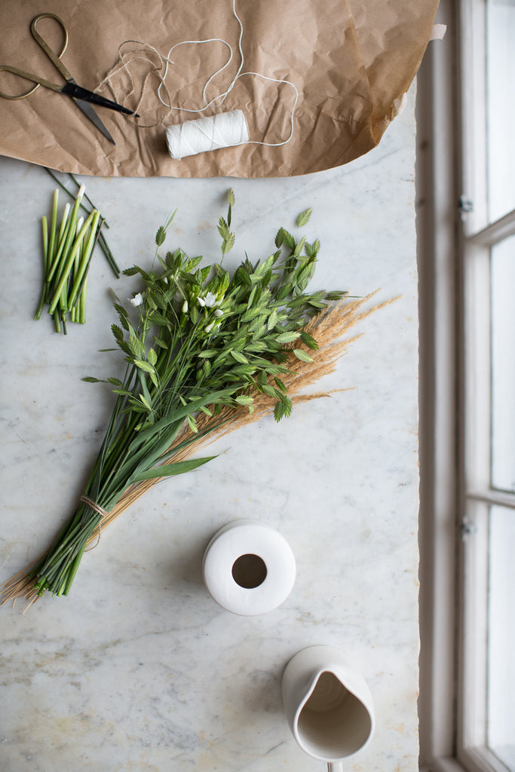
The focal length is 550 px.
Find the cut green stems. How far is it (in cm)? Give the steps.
Position in the image: (88, 212)
Edges: (46, 166), (121, 271)
Span in the image = sqrt((121 - 46)^2 + (271 - 166)^2) = 129 px
Physical span: about 14.1 cm
Distance = focal length * physical span / span in the image = 550 * 14.1 / 129 = 60.1 cm
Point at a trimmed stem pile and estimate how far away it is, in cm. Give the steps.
Position in the image: (68, 258)
Edges: (61, 330), (73, 178)
Span in the image = sqrt((73 - 61)^2 + (330 - 178)^2) = 152 px
Physical span: about 16.7 cm
Distance = focal length * physical span / span in the image = 550 * 16.7 / 152 = 60.4 cm
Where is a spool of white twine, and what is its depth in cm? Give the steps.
Position in the image: (206, 134)
Edges: (167, 143), (246, 124)
Span in the image = sqrt((246 - 167)^2 + (143 - 124)^2) = 81 px
Physical span: about 8.5 cm
Distance = focal length * physical span / span in the image = 550 * 8.5 / 81 = 57.7 cm
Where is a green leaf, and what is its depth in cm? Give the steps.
Position in the image: (172, 469)
Edges: (132, 479), (216, 457)
Span in the image = sqrt((216 - 132)^2 + (479 - 457)^2) = 87 px
Physical span: about 9.0 cm
Distance = focal length * physical span / span in the image = 550 * 9.0 / 87 = 56.9 cm
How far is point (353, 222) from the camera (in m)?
0.621
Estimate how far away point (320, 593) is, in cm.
62.3
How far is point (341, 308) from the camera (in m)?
0.615
